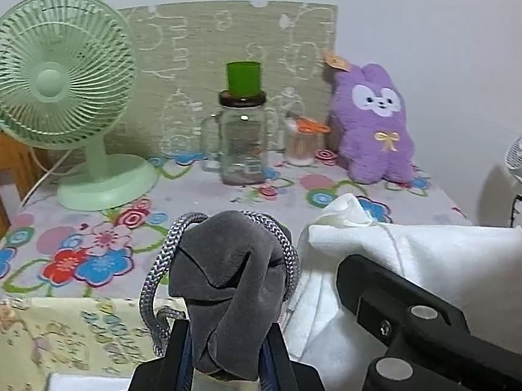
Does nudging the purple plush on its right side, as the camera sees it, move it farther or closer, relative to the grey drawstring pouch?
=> closer
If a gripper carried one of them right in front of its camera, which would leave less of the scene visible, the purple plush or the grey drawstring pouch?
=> the purple plush
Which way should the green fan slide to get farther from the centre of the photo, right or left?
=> left
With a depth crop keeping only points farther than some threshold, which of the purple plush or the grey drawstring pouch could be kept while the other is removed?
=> the purple plush
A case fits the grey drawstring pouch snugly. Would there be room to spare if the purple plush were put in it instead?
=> no
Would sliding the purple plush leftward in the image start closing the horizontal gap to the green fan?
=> yes
